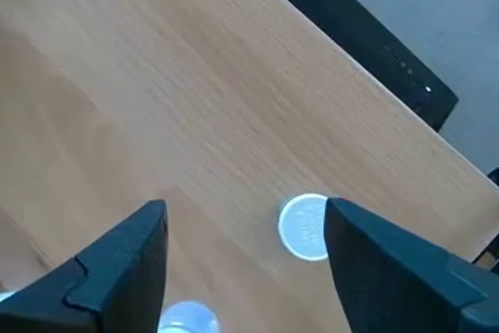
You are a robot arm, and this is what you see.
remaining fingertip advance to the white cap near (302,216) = 2.4 inches
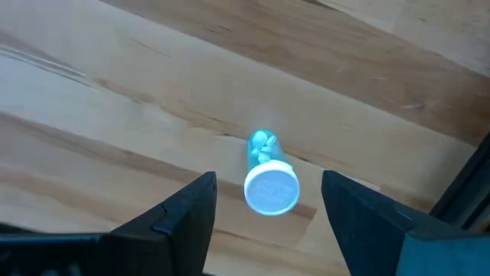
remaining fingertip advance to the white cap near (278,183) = 0.2 inches
